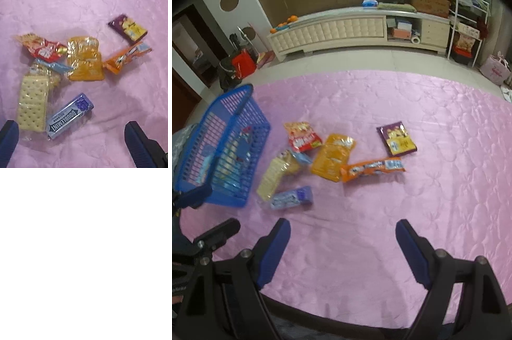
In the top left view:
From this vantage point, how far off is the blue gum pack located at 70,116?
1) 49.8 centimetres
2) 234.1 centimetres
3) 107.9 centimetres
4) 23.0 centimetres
4) 23.0 centimetres

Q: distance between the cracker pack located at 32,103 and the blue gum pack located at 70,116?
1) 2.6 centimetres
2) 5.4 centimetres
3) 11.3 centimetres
2) 5.4 centimetres

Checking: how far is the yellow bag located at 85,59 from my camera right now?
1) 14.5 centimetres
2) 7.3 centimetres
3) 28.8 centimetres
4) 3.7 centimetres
3) 28.8 centimetres

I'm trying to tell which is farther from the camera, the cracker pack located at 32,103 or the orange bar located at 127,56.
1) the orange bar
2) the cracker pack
1) the orange bar

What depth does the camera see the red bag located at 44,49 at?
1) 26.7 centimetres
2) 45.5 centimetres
1) 26.7 centimetres

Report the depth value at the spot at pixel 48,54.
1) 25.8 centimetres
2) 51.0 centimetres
1) 25.8 centimetres

